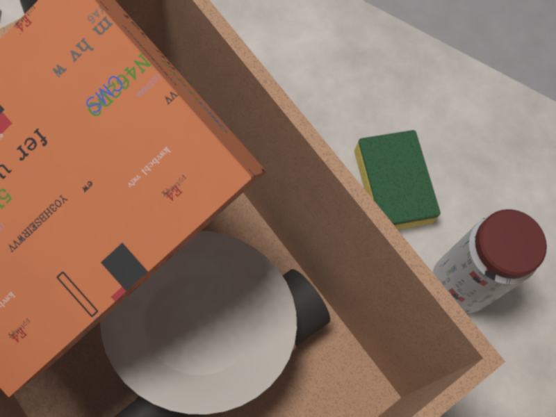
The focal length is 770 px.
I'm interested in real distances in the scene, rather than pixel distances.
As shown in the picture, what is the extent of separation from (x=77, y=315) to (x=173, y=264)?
184 millimetres

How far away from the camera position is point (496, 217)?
64.1 centimetres

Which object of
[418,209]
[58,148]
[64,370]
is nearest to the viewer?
[58,148]

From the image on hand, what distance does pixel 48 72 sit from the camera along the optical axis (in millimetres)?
476

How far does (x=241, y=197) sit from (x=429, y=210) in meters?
0.185

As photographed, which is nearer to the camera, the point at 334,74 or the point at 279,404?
the point at 279,404

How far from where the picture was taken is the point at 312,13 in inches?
33.65

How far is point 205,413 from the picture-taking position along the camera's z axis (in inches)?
23.69

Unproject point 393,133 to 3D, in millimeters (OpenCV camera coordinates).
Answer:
(116, -76, 782)

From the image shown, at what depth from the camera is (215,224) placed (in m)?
0.754

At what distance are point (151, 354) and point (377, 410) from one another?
21.9 cm

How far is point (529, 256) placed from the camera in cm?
63.2

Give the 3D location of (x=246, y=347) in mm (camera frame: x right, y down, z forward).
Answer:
(-26, 117, 647)

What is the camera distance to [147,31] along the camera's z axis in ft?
2.202

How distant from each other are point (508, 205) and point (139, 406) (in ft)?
1.376

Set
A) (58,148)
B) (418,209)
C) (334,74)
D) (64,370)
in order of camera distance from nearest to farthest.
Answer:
(58,148), (64,370), (418,209), (334,74)

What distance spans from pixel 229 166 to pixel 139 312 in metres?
0.227

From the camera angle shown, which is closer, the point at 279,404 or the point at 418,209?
the point at 279,404

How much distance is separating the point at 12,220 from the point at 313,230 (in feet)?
0.845

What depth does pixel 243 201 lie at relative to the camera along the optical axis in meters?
0.766

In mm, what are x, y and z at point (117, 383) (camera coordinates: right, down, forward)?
(-144, 156, 693)

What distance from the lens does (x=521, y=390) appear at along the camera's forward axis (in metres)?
0.731
